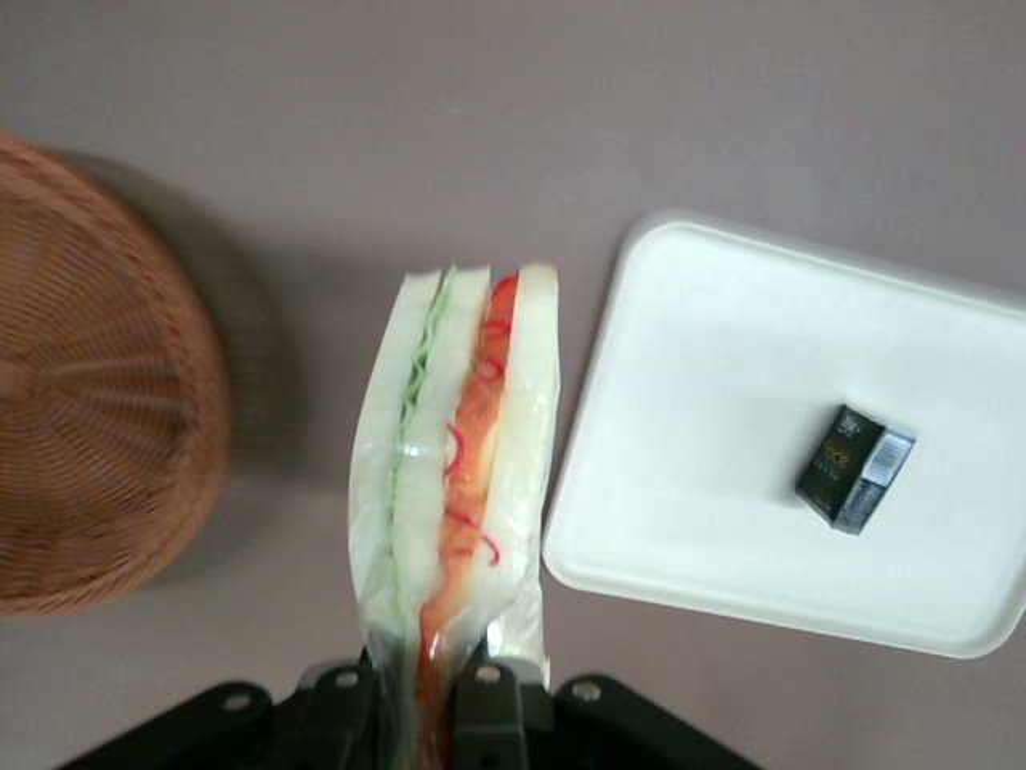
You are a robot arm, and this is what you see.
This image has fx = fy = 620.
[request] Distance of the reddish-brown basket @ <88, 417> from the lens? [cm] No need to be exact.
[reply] About 40 cm
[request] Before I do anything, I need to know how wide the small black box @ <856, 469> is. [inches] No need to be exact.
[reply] About 2 in
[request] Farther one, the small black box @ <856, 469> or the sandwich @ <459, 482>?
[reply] The small black box
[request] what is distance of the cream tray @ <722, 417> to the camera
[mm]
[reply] About 431 mm
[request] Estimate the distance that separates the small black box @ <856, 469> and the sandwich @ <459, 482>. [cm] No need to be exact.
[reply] About 35 cm
